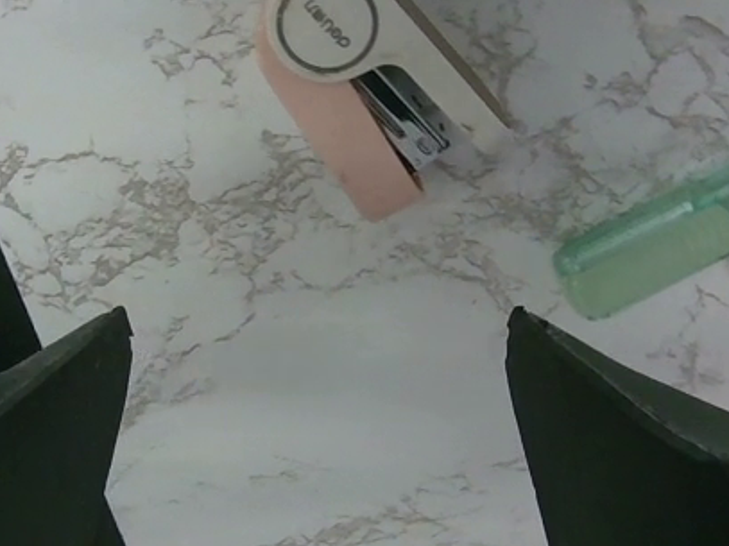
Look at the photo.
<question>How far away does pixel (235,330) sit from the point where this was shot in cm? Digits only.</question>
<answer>22.2</answer>
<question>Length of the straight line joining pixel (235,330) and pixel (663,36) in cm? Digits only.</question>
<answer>14.7</answer>
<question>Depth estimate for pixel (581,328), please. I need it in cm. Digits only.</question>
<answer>23.2</answer>
